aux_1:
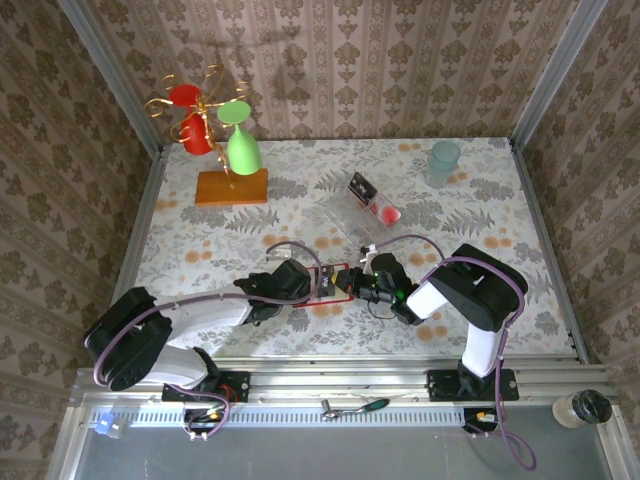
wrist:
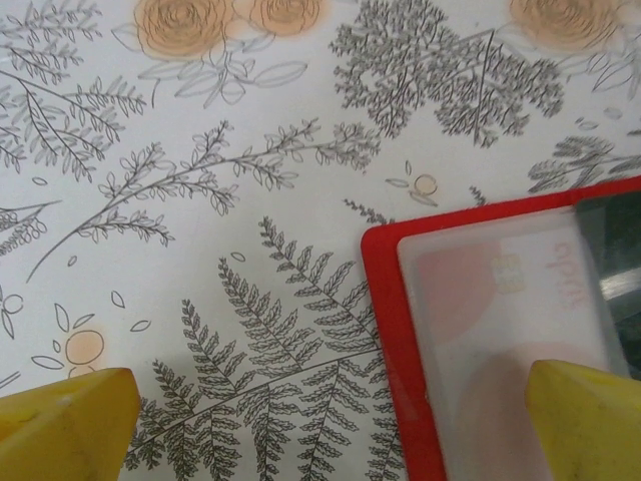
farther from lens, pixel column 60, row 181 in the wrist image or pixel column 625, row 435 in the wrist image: pixel column 60, row 181 in the wrist image
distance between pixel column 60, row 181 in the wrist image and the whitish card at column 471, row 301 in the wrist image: 14.9 cm
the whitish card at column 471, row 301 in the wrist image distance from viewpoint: 12.2 cm
